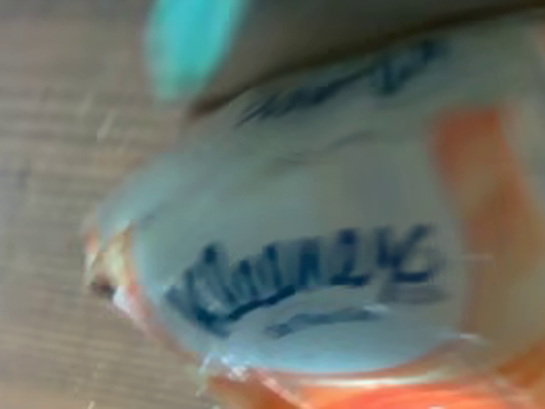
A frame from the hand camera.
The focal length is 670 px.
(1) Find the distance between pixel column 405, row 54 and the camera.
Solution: 78mm
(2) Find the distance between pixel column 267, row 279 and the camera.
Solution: 78mm
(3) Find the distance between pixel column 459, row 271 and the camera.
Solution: 71mm
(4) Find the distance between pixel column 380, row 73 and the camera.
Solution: 77mm
